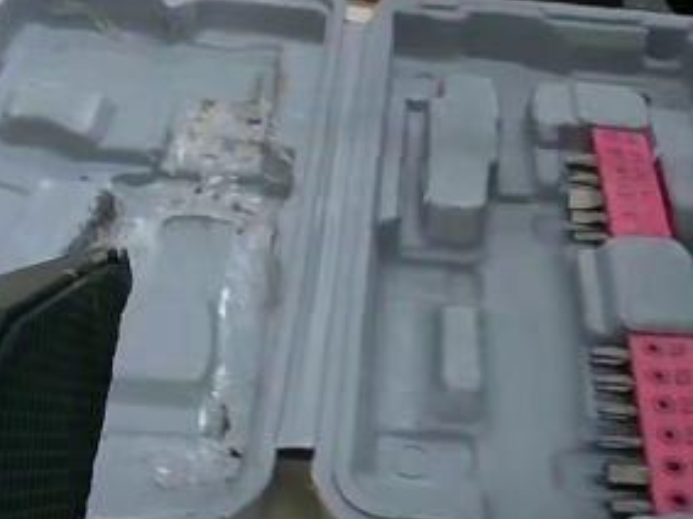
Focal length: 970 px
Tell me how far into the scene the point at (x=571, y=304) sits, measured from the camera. about 9.5 in
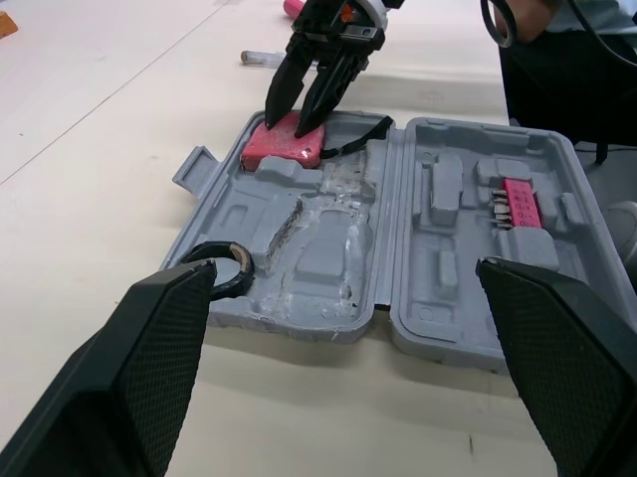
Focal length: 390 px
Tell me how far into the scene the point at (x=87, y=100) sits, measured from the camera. about 15.9 in
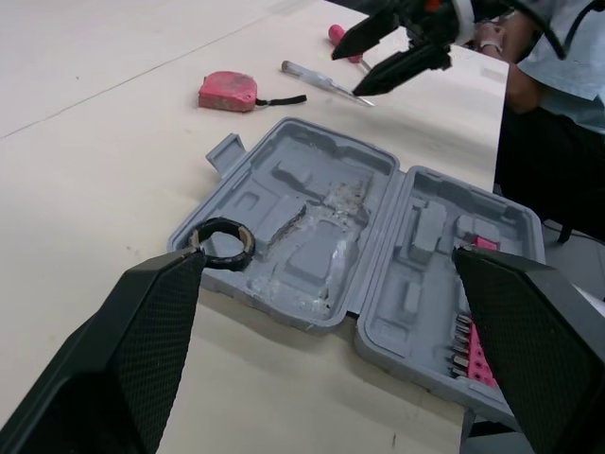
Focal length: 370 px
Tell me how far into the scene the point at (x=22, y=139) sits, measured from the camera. about 12.1 in
